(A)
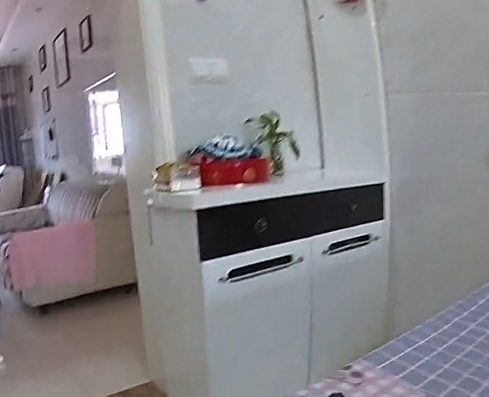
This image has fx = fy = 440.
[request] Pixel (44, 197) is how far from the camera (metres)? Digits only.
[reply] 4.22
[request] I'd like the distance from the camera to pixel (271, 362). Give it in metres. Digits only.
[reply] 1.40
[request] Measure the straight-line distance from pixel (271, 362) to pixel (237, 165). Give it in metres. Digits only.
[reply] 0.66
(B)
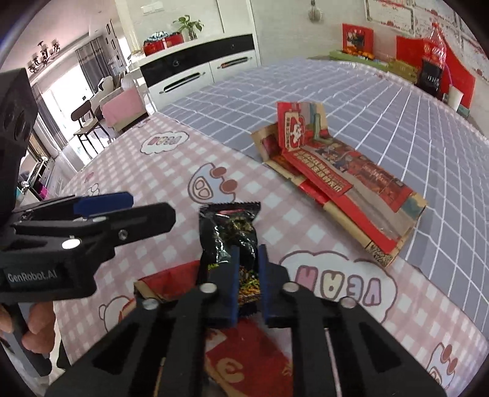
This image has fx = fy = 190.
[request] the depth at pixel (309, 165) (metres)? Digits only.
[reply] 0.16
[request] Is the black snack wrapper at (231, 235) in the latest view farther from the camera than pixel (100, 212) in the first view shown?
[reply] no
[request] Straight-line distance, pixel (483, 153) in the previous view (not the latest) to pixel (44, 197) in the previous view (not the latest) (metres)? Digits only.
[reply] 4.05
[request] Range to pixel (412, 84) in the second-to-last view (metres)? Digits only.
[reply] 1.59
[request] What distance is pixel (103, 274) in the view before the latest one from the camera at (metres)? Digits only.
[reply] 2.84
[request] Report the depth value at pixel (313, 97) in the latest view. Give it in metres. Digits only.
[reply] 0.29
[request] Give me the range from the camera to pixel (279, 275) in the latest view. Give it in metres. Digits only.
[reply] 0.09
